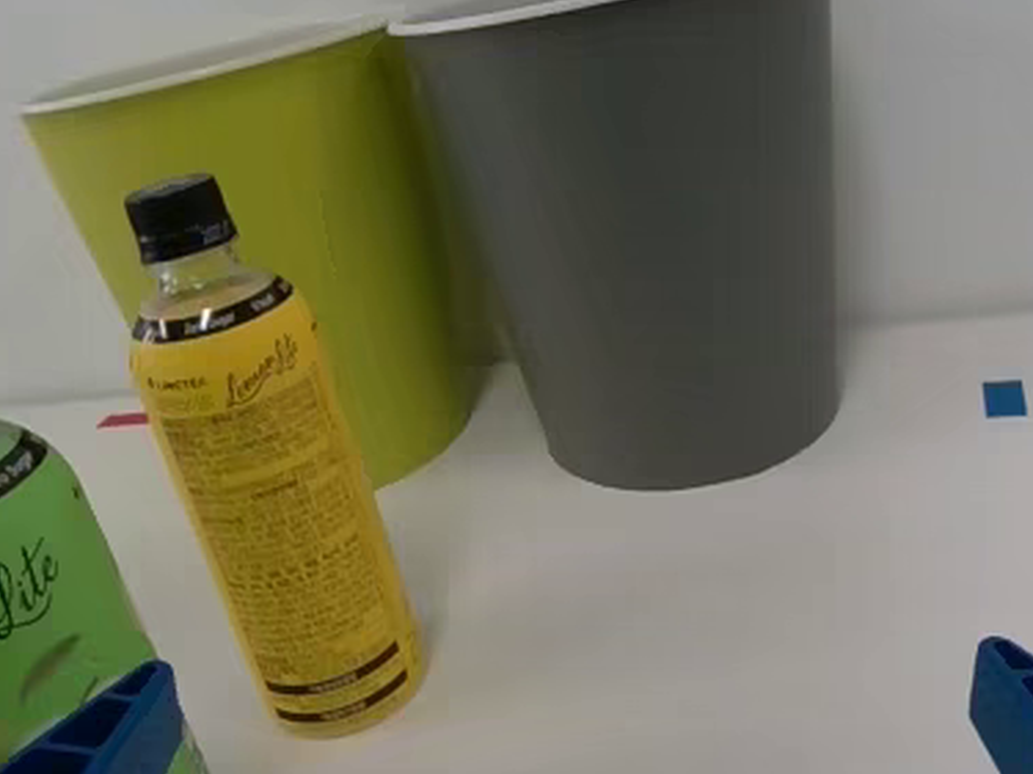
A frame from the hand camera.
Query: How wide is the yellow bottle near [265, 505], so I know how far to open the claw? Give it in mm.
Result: Roughly 61 mm.
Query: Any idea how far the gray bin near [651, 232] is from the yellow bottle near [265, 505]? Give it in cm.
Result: Roughly 19.4 cm.
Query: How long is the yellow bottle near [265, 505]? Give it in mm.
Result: It measures roughly 206 mm.
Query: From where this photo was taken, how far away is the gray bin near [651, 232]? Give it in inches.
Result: Around 17.9 in.
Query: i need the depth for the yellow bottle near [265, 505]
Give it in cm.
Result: About 36.1 cm from the camera.
